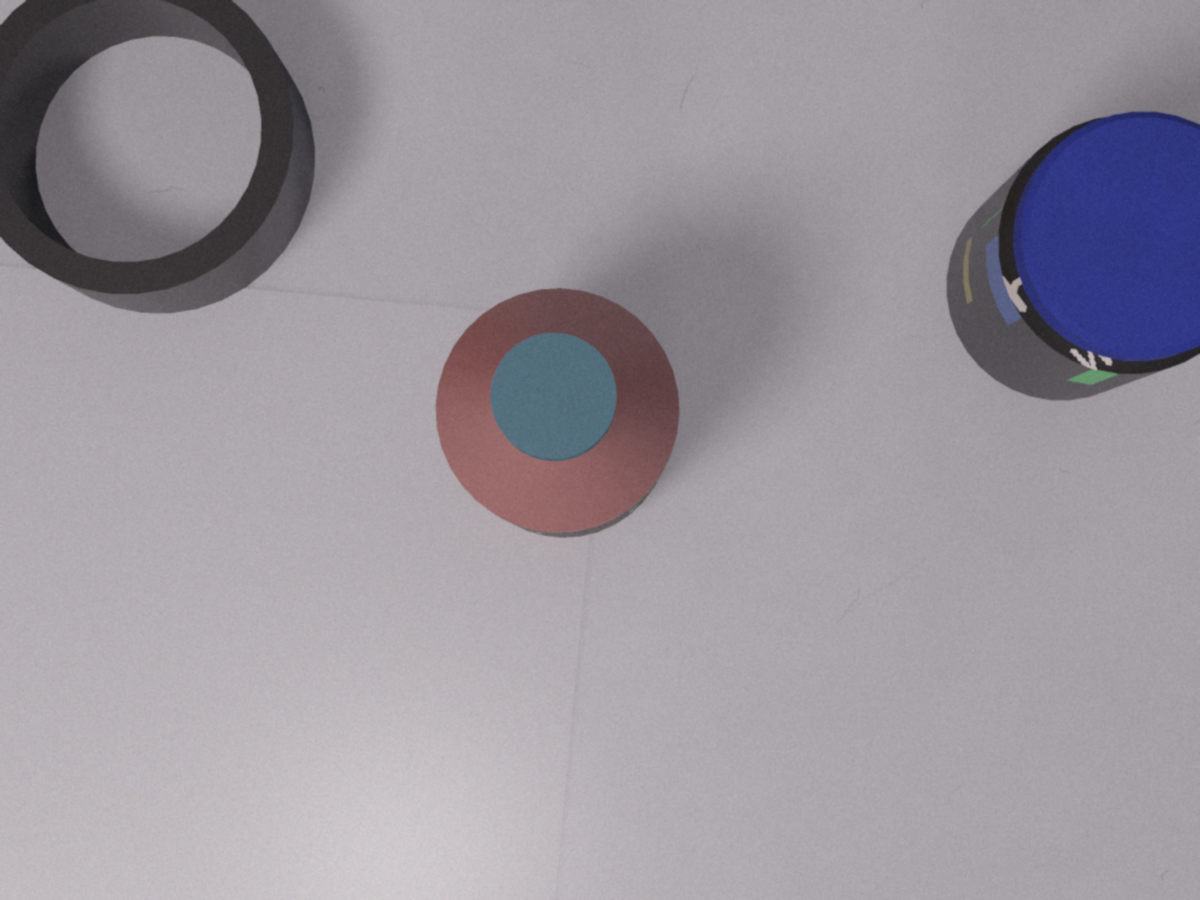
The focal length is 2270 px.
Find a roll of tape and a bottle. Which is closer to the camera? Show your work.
Roll of tape: at (246, 233), depth: about 64.3 cm
Bottle: at (558, 411), depth: about 53.9 cm
Depths: 53.9 < 64.3
Closer to the camera: bottle
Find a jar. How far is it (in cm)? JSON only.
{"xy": [1086, 260], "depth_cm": 57.4}
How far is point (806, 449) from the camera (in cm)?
68.8
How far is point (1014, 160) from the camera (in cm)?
69.3
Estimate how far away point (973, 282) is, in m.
0.637
